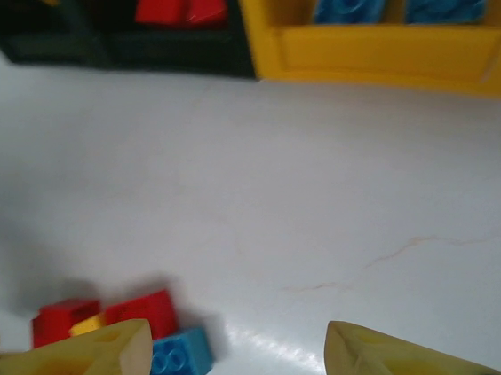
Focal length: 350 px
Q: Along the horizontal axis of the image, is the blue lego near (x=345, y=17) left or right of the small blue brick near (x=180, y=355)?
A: right
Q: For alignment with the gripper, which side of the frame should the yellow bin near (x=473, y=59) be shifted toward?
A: left
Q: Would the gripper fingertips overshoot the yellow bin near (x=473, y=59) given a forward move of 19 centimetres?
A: yes
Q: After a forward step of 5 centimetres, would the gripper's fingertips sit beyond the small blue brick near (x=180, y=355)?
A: no
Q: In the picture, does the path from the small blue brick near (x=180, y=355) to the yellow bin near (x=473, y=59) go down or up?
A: up
